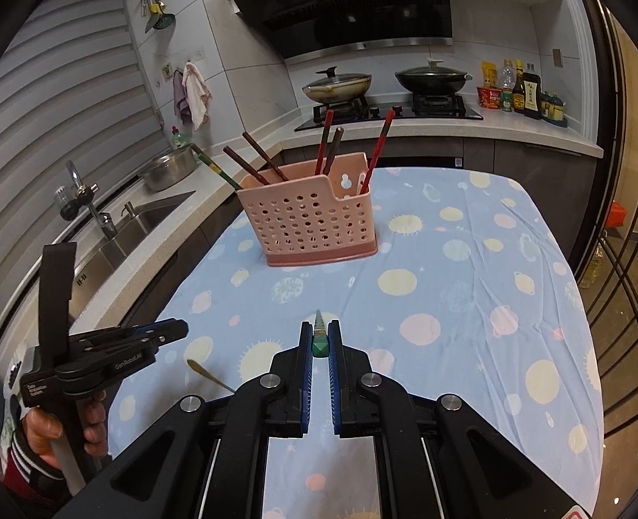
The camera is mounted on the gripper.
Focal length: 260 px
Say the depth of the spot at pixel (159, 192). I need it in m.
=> About 0.886 metres
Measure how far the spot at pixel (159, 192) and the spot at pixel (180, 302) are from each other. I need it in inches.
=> About 28.0 inches
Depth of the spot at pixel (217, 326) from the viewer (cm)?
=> About 35.4 centimetres
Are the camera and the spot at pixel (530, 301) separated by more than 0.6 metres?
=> No
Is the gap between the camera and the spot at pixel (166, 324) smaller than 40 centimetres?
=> Yes
